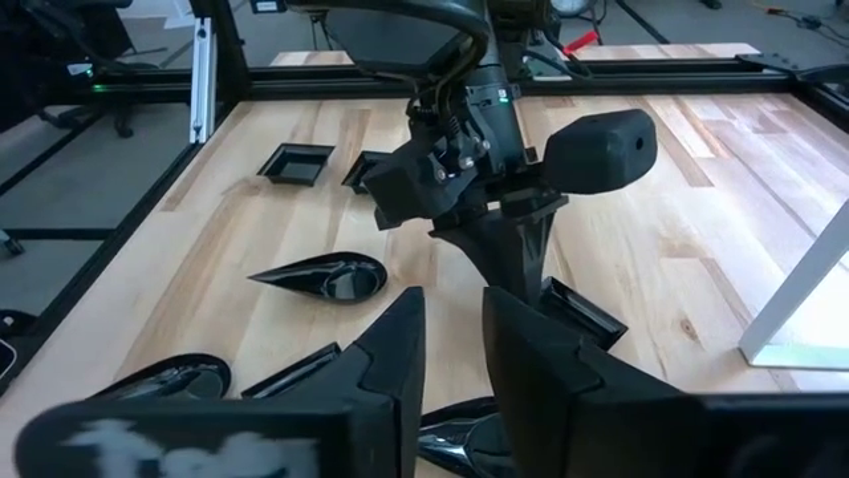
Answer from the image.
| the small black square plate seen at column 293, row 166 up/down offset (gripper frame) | Down by 35 mm |
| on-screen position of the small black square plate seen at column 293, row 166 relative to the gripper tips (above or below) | Above |
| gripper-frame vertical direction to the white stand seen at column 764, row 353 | Down |
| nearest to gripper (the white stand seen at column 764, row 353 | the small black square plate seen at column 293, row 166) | The white stand |
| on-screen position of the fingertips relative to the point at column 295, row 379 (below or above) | Above |
